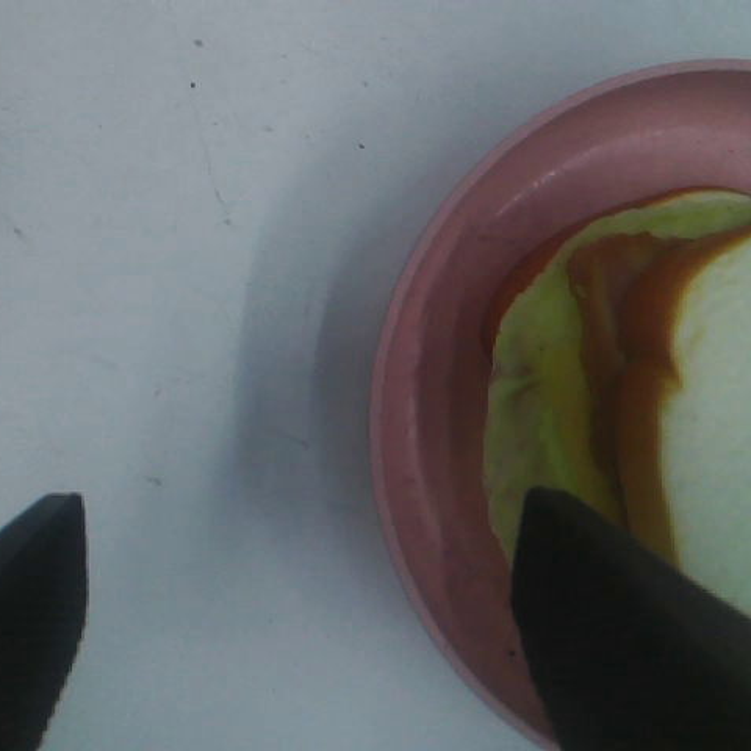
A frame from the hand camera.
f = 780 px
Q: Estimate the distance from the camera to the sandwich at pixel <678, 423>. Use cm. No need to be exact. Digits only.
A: 19
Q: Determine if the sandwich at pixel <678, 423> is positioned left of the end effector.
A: No
